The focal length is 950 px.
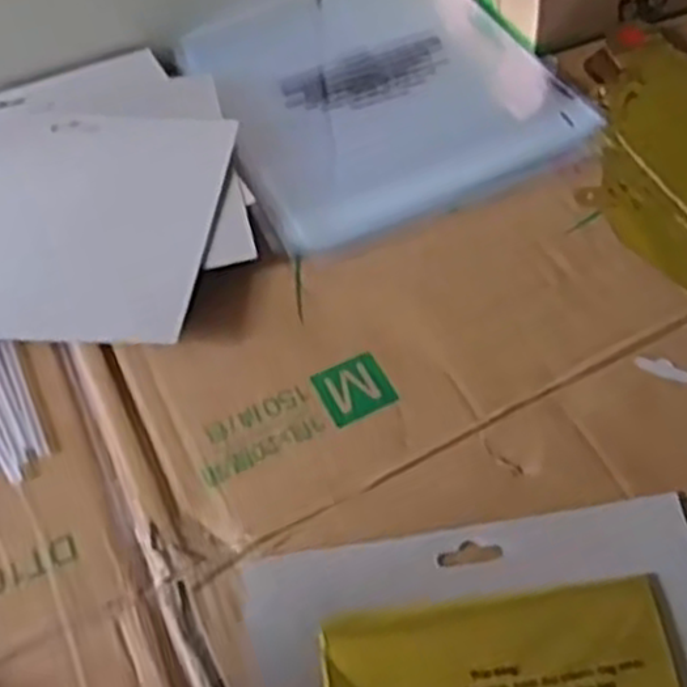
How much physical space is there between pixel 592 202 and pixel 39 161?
32.4 centimetres

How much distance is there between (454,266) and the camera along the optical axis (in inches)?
20.26

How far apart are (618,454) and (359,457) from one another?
12.1cm

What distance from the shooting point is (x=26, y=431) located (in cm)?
47.4

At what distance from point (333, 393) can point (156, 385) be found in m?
0.087

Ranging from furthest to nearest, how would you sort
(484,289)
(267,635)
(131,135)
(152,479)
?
(131,135) → (484,289) → (152,479) → (267,635)

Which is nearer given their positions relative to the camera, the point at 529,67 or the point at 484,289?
the point at 484,289

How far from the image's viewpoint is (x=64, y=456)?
0.466 metres

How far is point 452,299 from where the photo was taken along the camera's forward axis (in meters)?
0.500

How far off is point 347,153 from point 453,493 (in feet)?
0.746

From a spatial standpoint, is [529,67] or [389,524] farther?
[529,67]

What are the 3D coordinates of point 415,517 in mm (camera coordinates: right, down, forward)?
(33, 75, 439)

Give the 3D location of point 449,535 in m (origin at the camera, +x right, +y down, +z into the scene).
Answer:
(0.048, 0.082, 0.430)

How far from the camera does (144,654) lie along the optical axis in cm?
41.2

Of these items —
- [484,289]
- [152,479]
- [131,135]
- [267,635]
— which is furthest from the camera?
[131,135]

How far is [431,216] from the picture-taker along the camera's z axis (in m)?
0.544

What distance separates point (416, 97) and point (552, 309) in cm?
18.3

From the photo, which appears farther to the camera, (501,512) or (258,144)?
(258,144)

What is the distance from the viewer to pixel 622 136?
561 millimetres

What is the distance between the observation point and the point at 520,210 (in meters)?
0.540

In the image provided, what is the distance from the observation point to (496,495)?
442mm

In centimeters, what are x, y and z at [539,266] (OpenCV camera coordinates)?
(10.8, -4.3, 51.3)

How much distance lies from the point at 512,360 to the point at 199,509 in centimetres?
16.4
